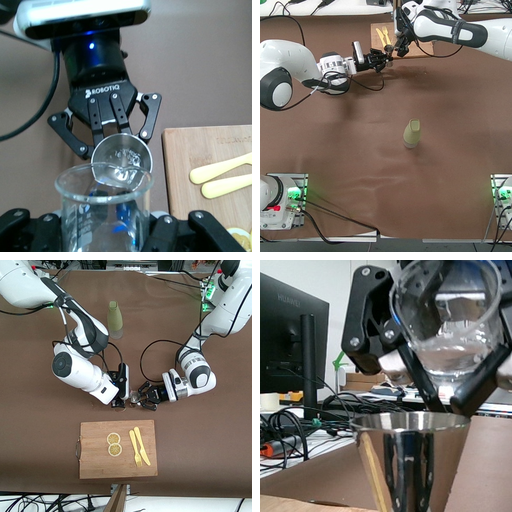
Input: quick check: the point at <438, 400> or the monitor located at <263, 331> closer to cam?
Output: The point at <438, 400>.
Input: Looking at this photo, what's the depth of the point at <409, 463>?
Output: 10.9 centimeters.
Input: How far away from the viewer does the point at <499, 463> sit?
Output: 66.8 centimeters.
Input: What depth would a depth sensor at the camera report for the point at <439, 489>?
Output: 11.5 centimeters.
